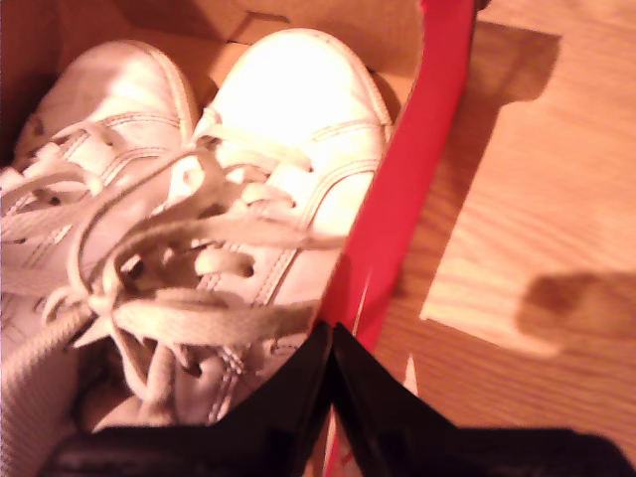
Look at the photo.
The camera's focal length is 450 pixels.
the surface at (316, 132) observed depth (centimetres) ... 19.6
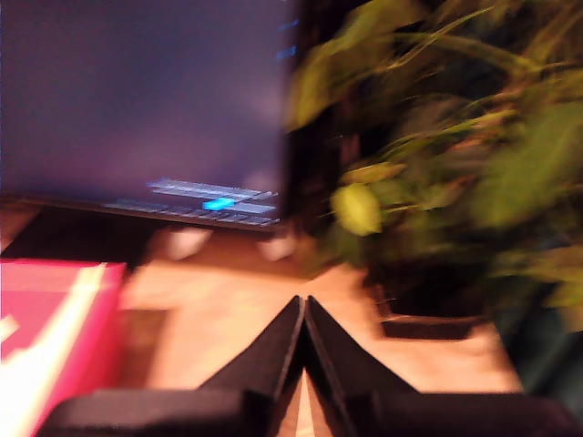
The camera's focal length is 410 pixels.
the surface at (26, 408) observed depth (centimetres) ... 28.9
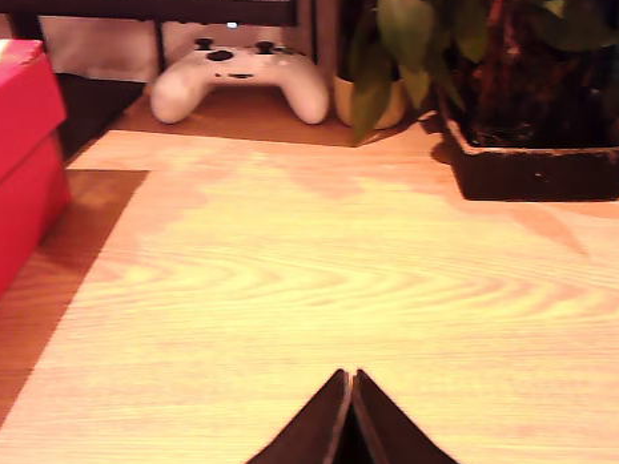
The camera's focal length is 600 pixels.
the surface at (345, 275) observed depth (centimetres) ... 36.9
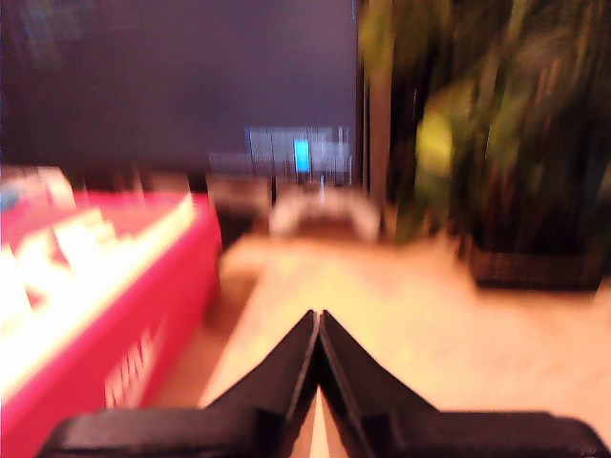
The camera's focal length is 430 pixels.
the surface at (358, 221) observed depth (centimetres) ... 60.3
